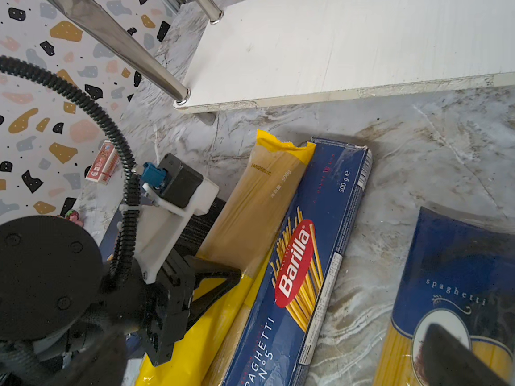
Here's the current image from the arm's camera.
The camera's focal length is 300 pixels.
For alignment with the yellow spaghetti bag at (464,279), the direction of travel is right.
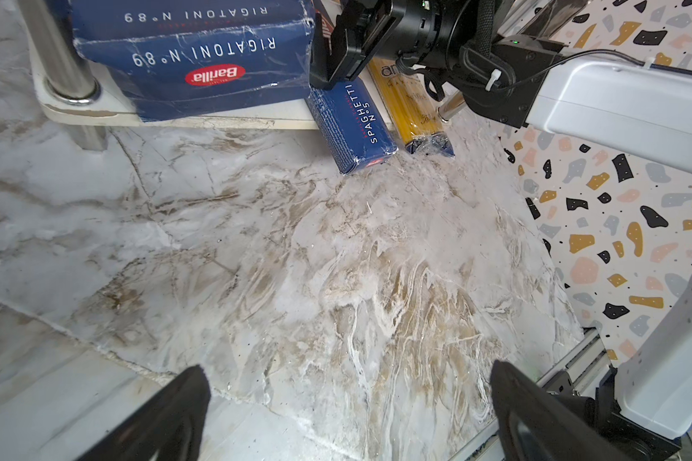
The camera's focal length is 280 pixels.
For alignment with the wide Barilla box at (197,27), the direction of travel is left.
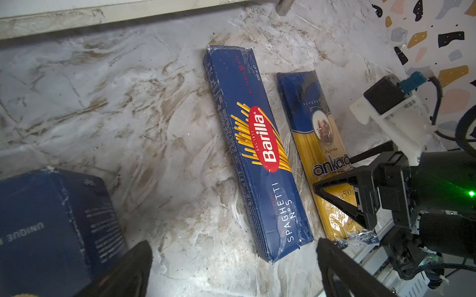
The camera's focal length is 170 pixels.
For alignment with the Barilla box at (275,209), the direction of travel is right.
